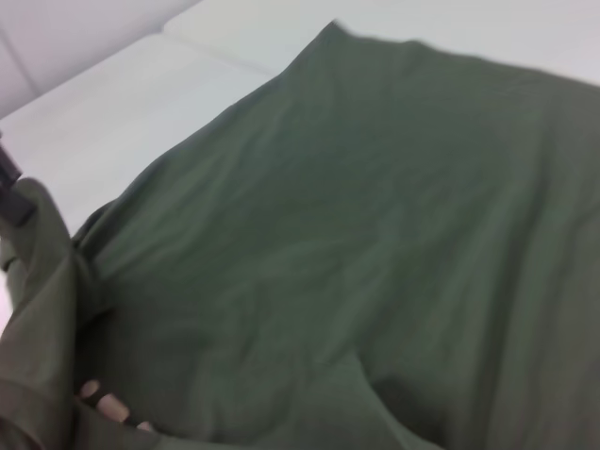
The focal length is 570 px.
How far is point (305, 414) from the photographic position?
0.351 meters

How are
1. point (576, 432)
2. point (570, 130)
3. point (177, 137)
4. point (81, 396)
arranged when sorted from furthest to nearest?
1. point (177, 137)
2. point (570, 130)
3. point (81, 396)
4. point (576, 432)

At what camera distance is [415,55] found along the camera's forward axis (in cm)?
63.6

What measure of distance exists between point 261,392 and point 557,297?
204mm

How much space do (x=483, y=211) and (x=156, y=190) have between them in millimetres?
302

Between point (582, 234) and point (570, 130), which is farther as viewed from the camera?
point (570, 130)

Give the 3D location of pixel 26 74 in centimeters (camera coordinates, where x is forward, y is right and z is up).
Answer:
(77.7, -36.5, 20.2)

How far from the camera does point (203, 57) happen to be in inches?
30.04

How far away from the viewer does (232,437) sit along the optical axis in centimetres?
36.2

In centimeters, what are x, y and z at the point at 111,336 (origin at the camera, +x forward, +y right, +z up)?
(44.7, -14.6, -8.6)

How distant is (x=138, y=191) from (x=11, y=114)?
338 mm

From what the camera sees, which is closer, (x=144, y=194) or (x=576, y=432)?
(x=576, y=432)

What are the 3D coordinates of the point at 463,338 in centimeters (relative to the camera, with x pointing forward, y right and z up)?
(37.0, 10.6, -7.3)

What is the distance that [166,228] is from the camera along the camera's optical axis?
20.31 inches

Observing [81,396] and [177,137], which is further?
[177,137]

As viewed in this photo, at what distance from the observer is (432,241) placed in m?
0.435

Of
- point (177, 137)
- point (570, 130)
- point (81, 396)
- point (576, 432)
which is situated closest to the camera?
point (576, 432)

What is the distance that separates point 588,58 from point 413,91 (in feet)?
0.547

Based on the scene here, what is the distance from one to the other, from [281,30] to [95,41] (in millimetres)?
270

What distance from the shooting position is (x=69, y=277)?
420mm

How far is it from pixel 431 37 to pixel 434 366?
1.408ft

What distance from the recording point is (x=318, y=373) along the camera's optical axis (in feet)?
1.230

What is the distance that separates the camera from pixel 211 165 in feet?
1.875
